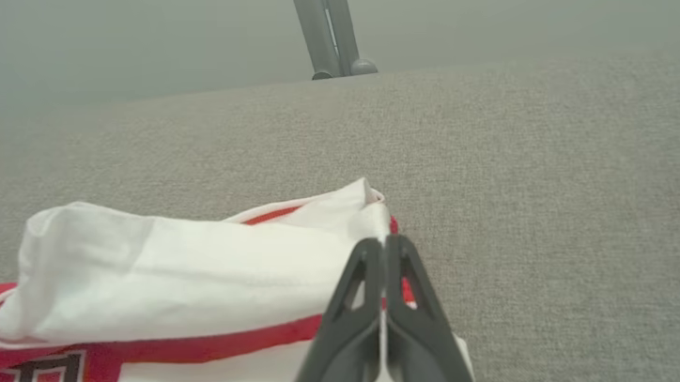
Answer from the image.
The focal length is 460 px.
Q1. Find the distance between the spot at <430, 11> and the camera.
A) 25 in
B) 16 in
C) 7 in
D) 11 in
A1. A

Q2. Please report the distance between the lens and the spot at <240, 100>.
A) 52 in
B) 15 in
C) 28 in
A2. B

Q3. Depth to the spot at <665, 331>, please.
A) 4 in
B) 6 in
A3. B

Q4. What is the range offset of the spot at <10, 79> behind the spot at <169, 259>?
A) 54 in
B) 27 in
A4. B

